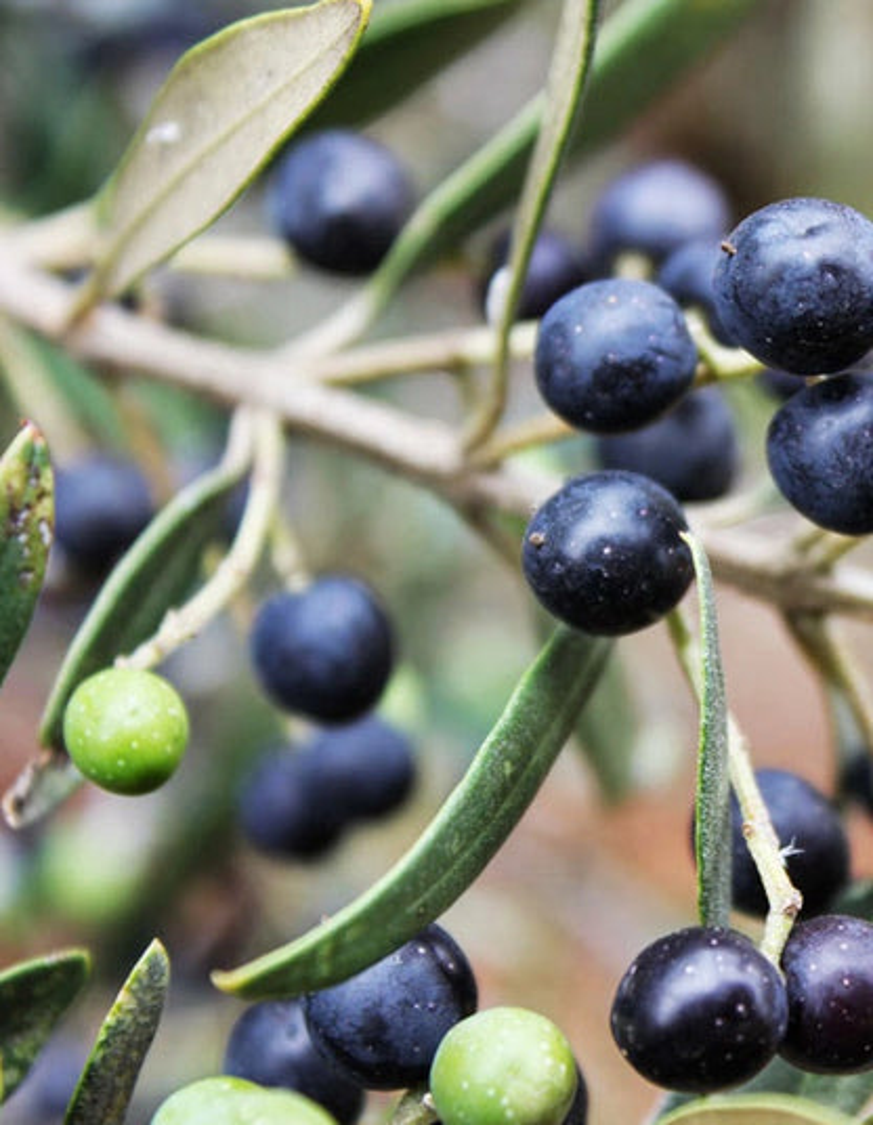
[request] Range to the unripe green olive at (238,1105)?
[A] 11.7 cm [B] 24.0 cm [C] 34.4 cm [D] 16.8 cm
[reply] D
